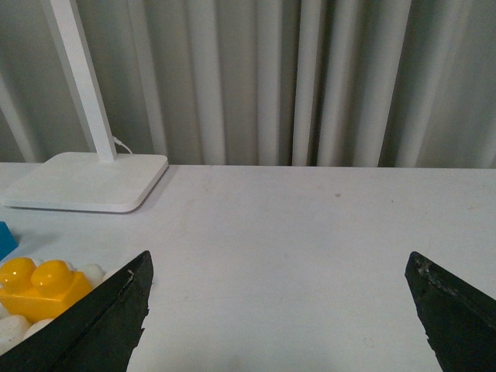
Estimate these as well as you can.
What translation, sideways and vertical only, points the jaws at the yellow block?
left 17.1 cm, down 12.0 cm
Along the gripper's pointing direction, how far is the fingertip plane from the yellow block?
approximately 8.9 cm
